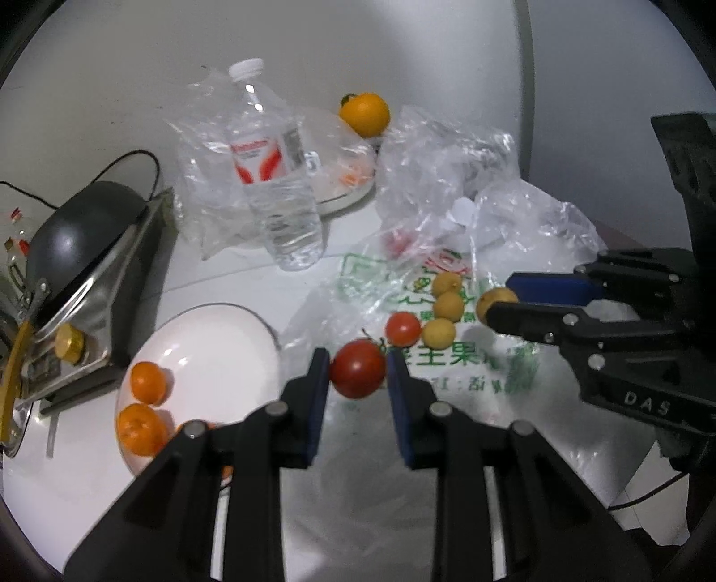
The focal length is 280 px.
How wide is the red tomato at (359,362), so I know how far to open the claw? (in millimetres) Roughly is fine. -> approximately 25 millimetres
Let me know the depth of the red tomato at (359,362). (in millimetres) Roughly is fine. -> approximately 113 millimetres
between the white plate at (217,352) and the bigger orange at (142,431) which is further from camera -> the white plate
